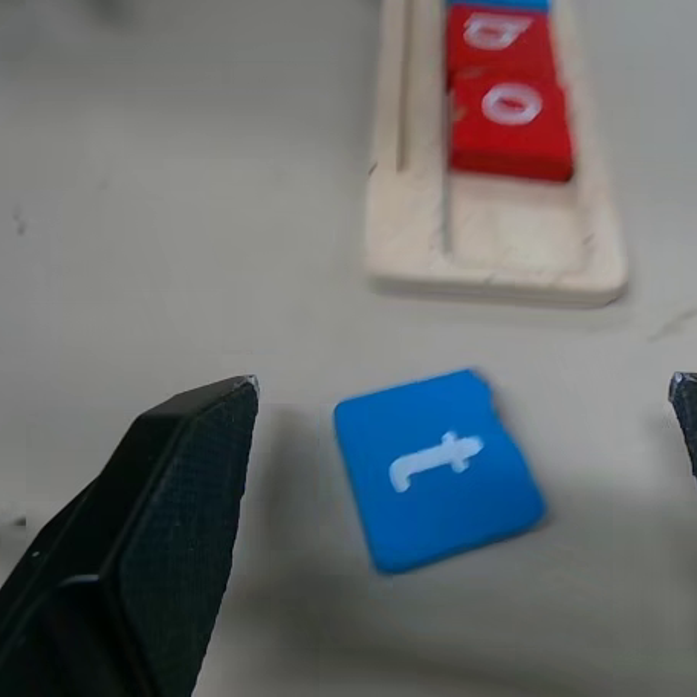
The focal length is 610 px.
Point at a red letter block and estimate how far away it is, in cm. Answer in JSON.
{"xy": [511, 123], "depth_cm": 14.9}
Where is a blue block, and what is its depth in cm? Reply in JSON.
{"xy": [442, 482], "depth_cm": 10.2}
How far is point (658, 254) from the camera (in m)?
0.140
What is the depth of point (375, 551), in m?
0.097
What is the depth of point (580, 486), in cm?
10.8
